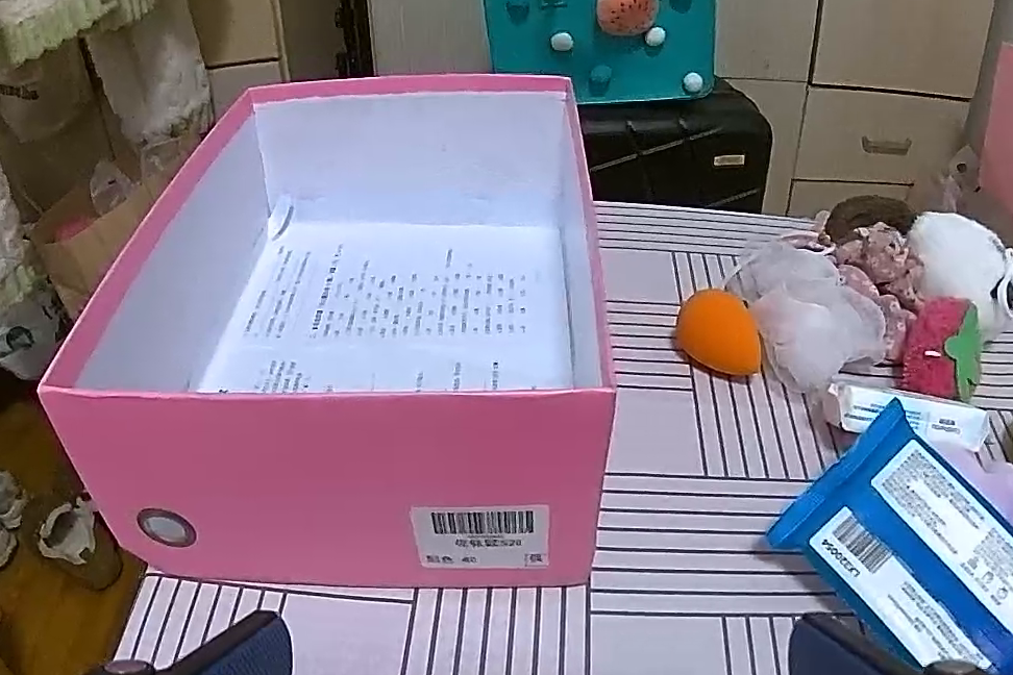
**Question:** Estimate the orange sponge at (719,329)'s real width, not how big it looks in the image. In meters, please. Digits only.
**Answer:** 0.048

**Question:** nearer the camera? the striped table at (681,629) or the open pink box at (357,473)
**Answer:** open pink box

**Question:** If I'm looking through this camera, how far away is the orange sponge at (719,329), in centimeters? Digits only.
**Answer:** 39.2

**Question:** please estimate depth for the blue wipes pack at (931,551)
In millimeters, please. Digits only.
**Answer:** 282

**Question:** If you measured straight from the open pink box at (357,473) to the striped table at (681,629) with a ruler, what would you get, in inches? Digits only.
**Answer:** 5.6

